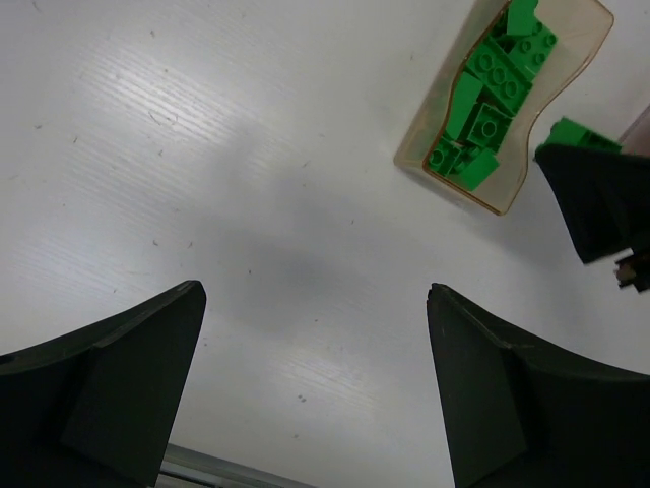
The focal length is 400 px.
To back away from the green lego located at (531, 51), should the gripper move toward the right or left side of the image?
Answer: Left
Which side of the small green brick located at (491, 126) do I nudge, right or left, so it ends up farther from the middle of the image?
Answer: Left
